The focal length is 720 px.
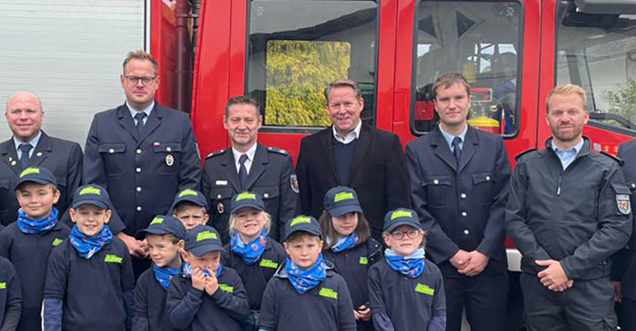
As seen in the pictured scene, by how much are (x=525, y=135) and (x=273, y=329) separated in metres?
1.83

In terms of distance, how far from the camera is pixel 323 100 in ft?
13.5

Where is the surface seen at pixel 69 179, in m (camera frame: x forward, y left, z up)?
(3.82, 1.35, -0.08)

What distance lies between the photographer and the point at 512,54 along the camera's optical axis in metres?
4.08

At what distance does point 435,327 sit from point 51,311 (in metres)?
1.83

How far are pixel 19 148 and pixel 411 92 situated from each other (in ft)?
7.18

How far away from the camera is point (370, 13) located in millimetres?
4073

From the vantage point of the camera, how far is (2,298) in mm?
3325

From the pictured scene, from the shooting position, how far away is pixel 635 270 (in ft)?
11.9

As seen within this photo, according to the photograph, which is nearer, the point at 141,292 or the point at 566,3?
the point at 141,292

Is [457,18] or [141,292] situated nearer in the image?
[141,292]

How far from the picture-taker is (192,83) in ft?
14.7

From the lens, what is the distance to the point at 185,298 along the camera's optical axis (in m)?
3.24

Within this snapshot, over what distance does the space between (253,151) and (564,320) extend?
178 cm

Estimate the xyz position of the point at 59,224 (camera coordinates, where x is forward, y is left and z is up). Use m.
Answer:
(3.56, 1.31, -0.30)

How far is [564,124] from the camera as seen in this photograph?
3.55 m

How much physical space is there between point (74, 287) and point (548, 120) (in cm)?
246

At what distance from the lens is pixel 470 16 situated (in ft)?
13.4

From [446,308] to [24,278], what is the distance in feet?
6.92

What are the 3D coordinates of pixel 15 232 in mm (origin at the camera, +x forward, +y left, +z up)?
(3499, 1504, -333)
